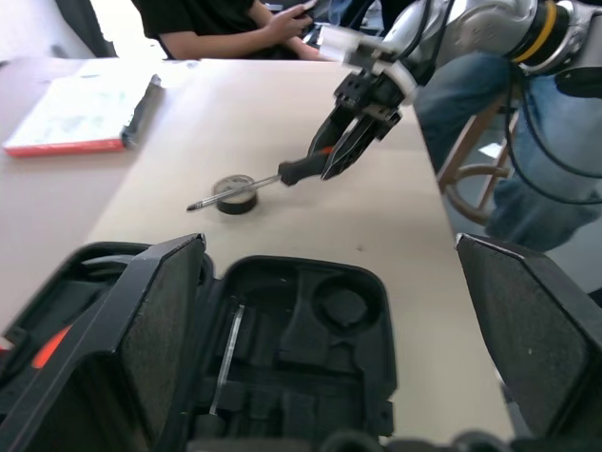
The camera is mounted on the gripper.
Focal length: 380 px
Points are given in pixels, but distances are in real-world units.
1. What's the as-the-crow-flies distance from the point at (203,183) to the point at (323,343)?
Straight line: 10.1 inches.
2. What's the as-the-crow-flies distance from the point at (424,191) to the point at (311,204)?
~5.2 inches
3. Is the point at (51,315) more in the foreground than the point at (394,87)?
yep
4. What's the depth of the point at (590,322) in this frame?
I'd estimate 2.4 inches.
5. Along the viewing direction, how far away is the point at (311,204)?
Estimated at 16.4 inches.
